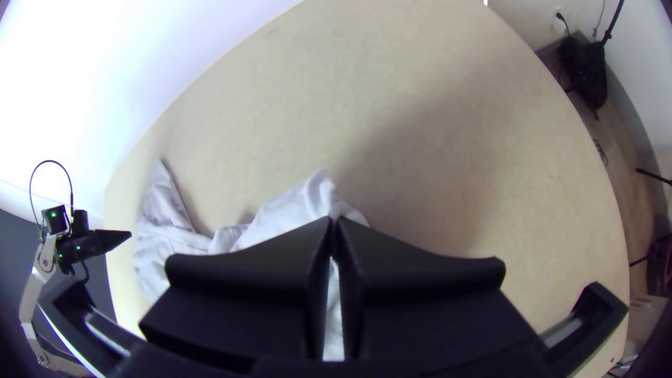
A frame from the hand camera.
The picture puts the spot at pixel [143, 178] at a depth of 17.2 in.
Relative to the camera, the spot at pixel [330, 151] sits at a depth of 10.2 in.
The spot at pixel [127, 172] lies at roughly 19.7 in from the camera.
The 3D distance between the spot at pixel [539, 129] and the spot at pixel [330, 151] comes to 8.9 in.
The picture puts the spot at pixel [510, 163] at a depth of 7.1 in.
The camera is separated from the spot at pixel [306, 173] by 10.4 in.
